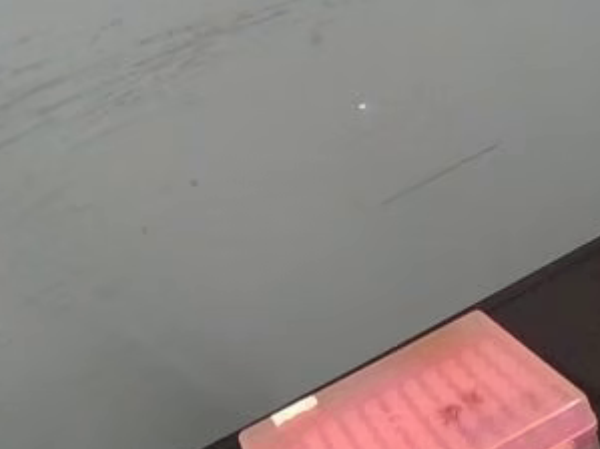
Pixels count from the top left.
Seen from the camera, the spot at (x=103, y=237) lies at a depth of 0.614 meters.
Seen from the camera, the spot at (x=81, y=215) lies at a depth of 0.605 meters.
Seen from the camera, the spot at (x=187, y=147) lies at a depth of 0.613 meters.
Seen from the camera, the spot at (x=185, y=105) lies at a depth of 0.605 meters.
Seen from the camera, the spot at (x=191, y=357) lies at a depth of 0.658 meters.
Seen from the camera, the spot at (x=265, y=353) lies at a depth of 0.675 meters.
